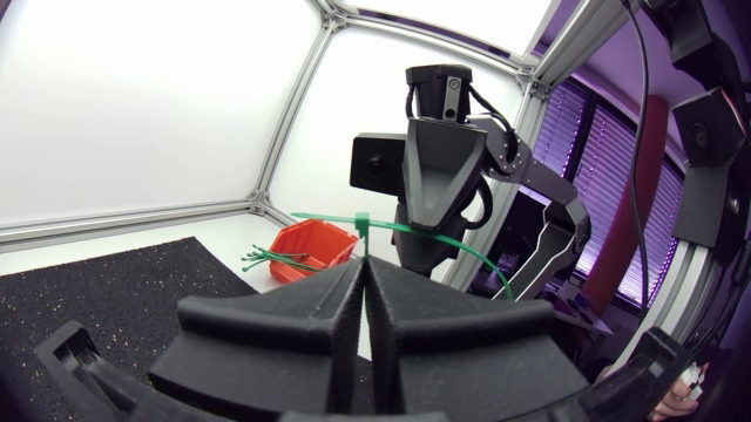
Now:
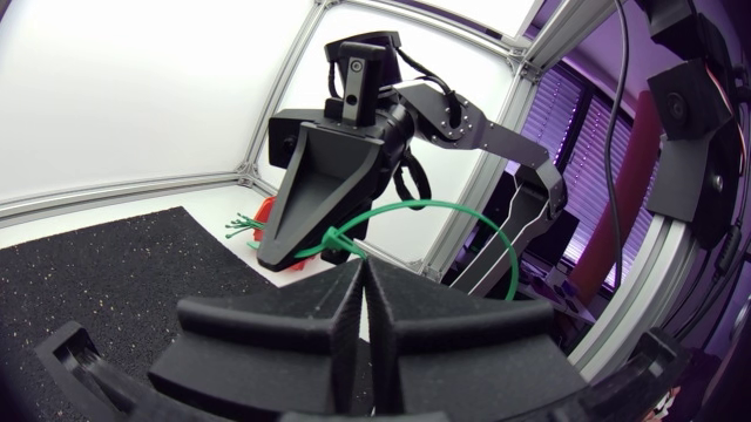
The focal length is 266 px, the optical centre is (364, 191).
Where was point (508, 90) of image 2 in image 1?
[518, 110]
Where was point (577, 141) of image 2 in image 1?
[584, 152]
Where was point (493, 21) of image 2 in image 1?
[501, 40]
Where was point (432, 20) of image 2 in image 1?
[438, 41]
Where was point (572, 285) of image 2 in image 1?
[584, 297]
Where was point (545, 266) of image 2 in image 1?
[558, 281]
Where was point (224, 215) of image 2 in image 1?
[238, 246]
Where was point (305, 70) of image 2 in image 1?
[315, 96]
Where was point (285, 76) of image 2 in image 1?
[295, 102]
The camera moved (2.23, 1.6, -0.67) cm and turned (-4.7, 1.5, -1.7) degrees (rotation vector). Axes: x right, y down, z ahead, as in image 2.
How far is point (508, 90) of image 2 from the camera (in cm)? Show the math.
Same point in image 1: (518, 110)
Lens distortion: too large to triangulate
Depth by eye ≈ 66.1 cm
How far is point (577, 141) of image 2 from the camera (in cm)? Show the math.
Same point in image 1: (584, 152)
Lens distortion: too large to triangulate
Depth by eye ≈ 194.3 cm
